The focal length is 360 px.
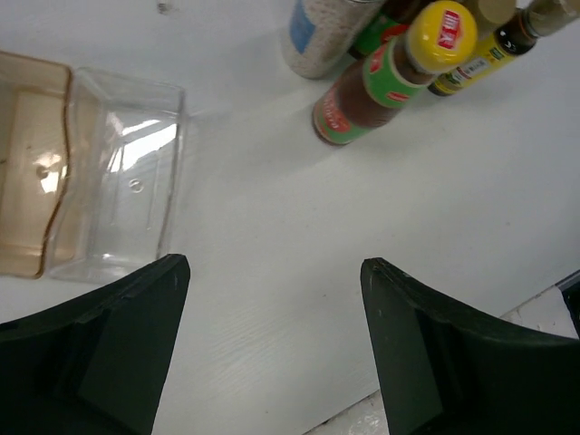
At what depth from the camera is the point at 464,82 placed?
0.337 m

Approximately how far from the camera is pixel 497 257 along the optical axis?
39.5 centimetres

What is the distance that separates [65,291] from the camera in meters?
0.319

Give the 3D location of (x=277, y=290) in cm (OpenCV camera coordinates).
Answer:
(-0.9, 6.7, 35.3)

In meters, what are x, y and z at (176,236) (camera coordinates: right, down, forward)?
(-0.104, 0.013, 0.334)

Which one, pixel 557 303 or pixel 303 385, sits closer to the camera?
pixel 303 385

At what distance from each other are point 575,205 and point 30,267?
0.580m

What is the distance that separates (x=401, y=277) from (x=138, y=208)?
10.94 inches

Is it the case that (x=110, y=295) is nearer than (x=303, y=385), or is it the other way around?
(x=110, y=295)

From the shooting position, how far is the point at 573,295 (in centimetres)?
41.0

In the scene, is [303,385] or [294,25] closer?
[294,25]

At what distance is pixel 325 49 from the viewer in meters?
0.292

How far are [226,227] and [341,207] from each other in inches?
4.60

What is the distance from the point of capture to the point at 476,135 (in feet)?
1.263

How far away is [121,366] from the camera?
9.2cm

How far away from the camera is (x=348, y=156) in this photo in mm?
361

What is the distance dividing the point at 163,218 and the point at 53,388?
0.277 m
